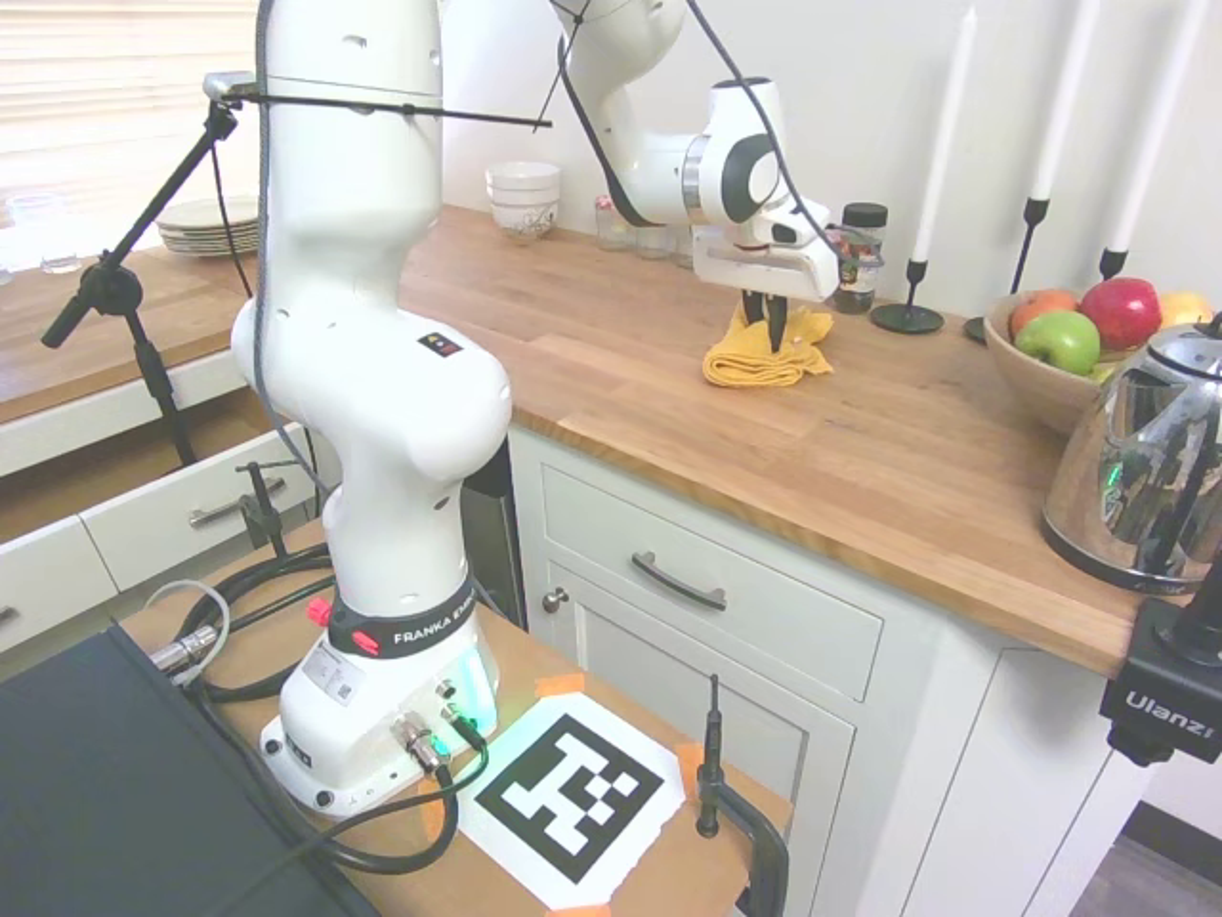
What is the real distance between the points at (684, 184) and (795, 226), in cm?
15.4
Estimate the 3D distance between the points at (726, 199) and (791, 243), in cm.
13.0
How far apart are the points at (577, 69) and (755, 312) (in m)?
0.422
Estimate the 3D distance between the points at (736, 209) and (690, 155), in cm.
7.4
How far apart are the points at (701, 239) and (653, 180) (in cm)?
18.2
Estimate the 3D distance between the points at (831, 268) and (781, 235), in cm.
7.6
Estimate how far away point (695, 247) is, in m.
0.993
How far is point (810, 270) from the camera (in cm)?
88.7
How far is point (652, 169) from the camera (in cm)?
81.1
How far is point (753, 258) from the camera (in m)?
0.943
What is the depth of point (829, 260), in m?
0.890
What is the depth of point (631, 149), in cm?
80.7
